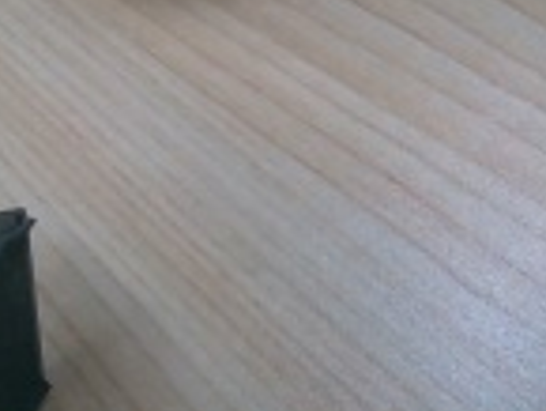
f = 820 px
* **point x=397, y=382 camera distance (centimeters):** 10.3
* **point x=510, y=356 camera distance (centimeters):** 10.4
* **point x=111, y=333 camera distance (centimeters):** 10.6
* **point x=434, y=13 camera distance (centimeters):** 13.1
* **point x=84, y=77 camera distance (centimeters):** 12.5
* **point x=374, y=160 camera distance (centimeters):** 11.8
